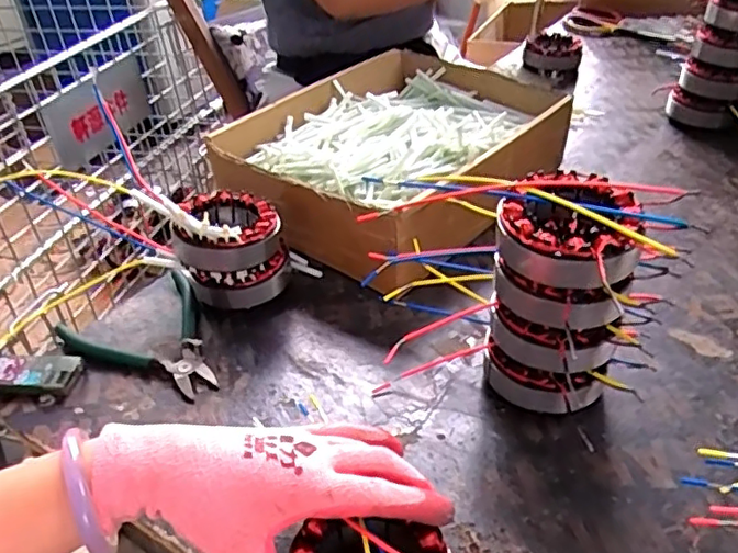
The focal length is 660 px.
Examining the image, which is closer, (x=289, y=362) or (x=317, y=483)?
(x=317, y=483)

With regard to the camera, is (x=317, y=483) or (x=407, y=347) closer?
(x=317, y=483)

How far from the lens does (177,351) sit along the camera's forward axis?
0.53 m

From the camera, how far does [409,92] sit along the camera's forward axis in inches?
31.53

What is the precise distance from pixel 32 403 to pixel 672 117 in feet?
2.55

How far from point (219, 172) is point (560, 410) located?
37.8cm

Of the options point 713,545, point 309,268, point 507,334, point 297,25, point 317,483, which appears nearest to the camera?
point 317,483

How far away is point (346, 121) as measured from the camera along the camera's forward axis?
68.0cm

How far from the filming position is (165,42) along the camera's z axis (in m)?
1.31

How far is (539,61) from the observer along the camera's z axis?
956 mm

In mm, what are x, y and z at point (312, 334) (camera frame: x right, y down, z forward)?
(-46, 47, 540)

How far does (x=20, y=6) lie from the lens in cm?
151.2

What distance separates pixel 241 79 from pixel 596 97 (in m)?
0.64

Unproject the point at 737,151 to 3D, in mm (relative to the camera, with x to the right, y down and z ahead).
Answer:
(426, -144, 762)

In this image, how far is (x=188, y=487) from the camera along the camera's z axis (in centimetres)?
32.7

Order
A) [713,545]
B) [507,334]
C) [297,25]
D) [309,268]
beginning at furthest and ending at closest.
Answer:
[297,25] → [309,268] → [507,334] → [713,545]

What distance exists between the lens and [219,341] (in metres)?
0.54

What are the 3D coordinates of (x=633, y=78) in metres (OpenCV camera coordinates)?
(0.380, -0.285, 0.946)

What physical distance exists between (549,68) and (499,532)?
74.3 centimetres

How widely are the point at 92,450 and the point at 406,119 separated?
1.419 ft

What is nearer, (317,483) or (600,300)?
(317,483)

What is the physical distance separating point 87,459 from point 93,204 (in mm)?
942

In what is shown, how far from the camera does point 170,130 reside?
1.37 metres
